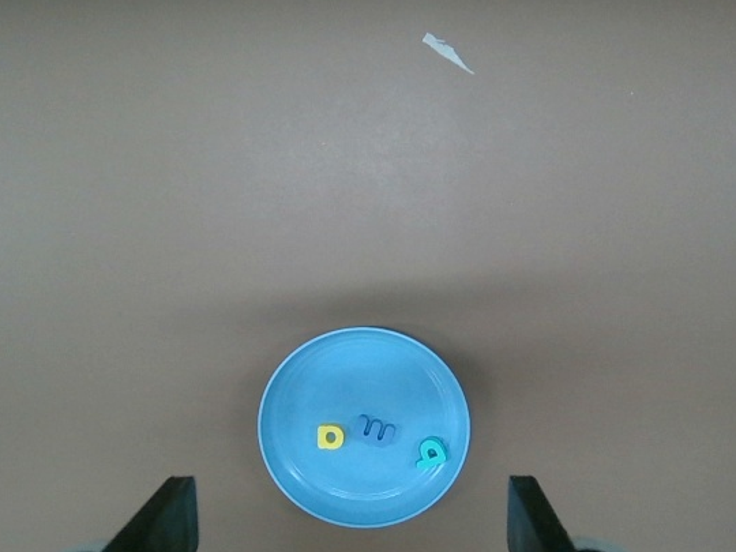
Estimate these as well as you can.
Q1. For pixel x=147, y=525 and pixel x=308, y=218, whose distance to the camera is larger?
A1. Pixel x=308, y=218

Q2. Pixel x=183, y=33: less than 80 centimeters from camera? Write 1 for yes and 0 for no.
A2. 1

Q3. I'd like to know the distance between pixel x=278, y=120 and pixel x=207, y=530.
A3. 41.5 centimeters

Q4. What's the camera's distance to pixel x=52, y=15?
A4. 48.7 centimeters

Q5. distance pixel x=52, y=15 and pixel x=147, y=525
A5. 52.2 centimeters

